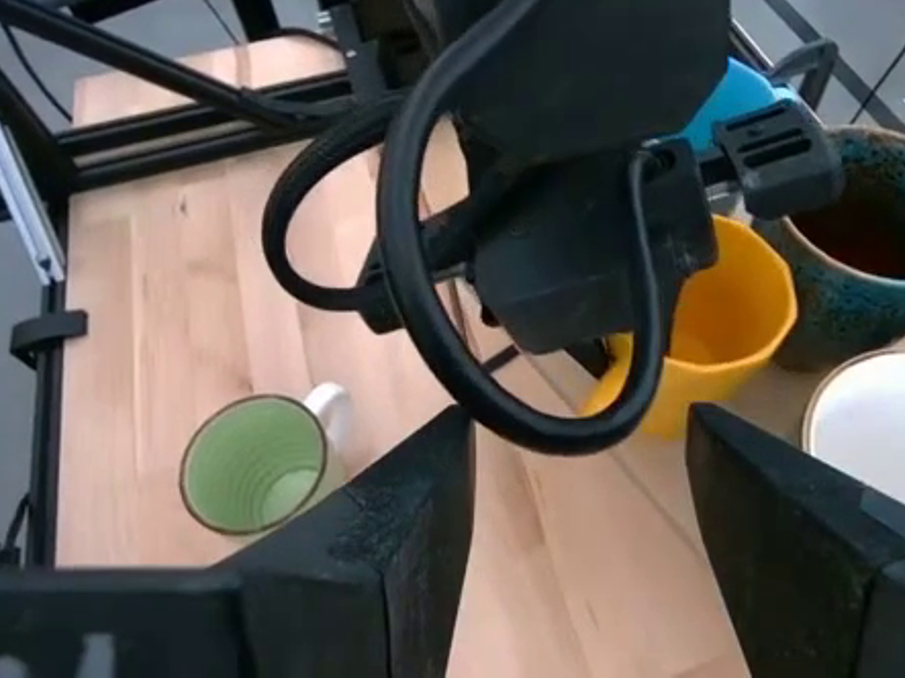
how much left or right till im lined up with the dark brown mug @ (891, 219)
A: left: 18 centimeters
B: right: 18 centimeters
B
How far in front of the end effector tip, along its axis, is the dark brown mug @ (891, 219)?
A: 13 centimeters
B: 25 centimeters
C: 7 centimeters
D: 4 centimeters
B
